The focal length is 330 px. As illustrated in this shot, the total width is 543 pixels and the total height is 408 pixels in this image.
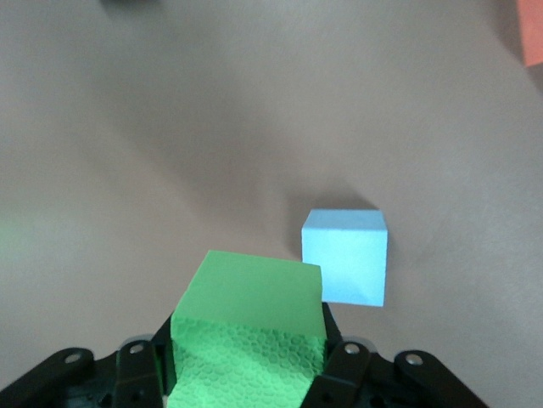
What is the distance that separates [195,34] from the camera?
0.29 metres

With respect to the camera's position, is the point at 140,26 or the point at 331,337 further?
the point at 140,26

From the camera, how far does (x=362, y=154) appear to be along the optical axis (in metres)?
0.28

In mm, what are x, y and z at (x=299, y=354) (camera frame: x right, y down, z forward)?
(9, 53, 118)

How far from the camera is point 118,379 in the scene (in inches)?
3.63

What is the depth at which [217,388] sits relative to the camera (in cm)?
12.4

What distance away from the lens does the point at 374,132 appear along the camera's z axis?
272 mm

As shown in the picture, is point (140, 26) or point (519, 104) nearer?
point (519, 104)

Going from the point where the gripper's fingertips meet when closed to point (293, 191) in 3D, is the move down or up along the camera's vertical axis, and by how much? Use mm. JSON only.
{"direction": "up", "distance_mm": 77}

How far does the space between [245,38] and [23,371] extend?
51.4 centimetres

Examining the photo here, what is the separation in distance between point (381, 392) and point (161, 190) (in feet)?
0.93

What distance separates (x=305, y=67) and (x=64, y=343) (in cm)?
43.7

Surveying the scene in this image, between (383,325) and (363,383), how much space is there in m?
0.23

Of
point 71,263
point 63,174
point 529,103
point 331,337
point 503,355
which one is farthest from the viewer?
point 71,263

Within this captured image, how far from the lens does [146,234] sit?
348 mm

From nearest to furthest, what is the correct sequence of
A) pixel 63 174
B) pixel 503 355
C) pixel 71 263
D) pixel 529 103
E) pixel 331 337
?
pixel 331 337
pixel 529 103
pixel 503 355
pixel 63 174
pixel 71 263

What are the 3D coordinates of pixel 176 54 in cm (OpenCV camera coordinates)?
(-8.9, -13.8, 29.6)

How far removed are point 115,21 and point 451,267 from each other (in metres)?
0.38

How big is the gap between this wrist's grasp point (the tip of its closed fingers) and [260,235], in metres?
0.16

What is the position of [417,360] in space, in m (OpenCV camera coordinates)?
(0.045, 0.049, 0.104)

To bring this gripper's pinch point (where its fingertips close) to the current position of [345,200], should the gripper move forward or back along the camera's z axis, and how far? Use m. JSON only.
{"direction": "forward", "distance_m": 0.127}

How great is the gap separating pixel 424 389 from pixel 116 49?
0.35m

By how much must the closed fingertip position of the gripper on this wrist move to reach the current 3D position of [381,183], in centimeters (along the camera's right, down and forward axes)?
(10.2, -8.3, 11.7)

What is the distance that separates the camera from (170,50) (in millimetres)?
296

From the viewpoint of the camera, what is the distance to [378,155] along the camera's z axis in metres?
0.28

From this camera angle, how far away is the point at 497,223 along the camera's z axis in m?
0.27
